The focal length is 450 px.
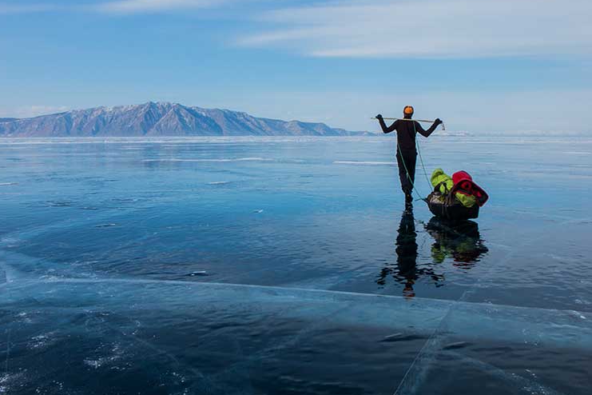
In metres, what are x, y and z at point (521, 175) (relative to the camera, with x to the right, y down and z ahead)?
(11.00, -1.07, 21.88)

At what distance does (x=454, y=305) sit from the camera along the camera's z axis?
552 centimetres

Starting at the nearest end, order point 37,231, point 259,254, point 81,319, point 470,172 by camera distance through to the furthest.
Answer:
point 81,319 < point 259,254 < point 37,231 < point 470,172

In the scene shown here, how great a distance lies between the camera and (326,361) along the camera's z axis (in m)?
4.19

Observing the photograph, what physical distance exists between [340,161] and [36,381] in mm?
31632

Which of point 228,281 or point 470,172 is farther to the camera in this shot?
point 470,172

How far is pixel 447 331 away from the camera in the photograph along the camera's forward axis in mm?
4804

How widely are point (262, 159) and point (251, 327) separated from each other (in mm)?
31921

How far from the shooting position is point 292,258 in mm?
7841

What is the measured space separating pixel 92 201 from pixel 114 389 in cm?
1210

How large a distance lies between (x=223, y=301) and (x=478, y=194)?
7.22 metres

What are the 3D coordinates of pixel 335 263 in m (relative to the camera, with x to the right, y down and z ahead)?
(0.67, 1.10, 7.50)

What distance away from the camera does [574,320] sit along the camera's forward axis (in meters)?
5.05

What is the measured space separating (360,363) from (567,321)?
261 centimetres

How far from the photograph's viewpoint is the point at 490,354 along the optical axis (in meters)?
4.27

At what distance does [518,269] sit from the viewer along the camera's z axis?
22.8 feet

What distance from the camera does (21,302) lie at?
235 inches

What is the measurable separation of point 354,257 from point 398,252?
86cm

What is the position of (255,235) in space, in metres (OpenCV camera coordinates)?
(-0.87, 0.81, 9.59)

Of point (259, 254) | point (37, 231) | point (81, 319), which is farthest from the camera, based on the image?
point (37, 231)

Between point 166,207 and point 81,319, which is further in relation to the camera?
point 166,207

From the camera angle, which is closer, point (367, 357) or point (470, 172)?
point (367, 357)

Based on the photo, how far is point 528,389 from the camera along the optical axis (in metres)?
3.68
